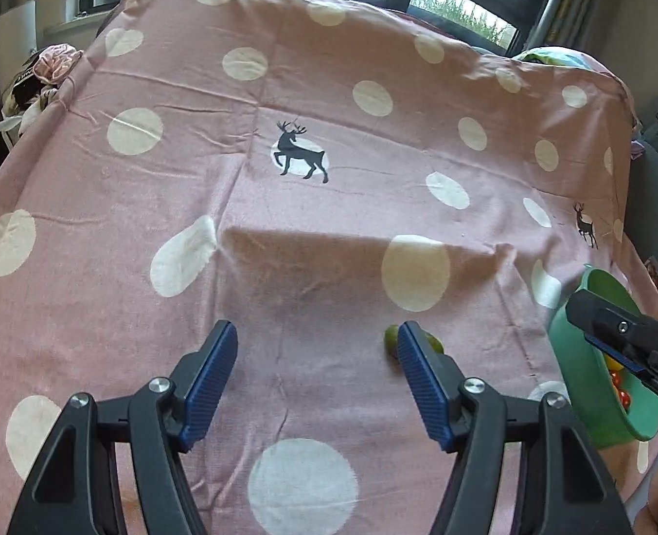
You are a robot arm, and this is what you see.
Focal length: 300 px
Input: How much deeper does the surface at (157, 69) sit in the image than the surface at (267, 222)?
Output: 5.5 centimetres
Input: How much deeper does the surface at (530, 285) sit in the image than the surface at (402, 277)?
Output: 3.7 centimetres
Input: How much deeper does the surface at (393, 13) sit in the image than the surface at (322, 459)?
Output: 25.8 centimetres
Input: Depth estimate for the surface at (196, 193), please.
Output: 25.5 centimetres
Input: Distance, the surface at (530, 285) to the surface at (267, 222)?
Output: 28.1 centimetres
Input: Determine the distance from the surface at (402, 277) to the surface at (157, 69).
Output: 38.6 centimetres
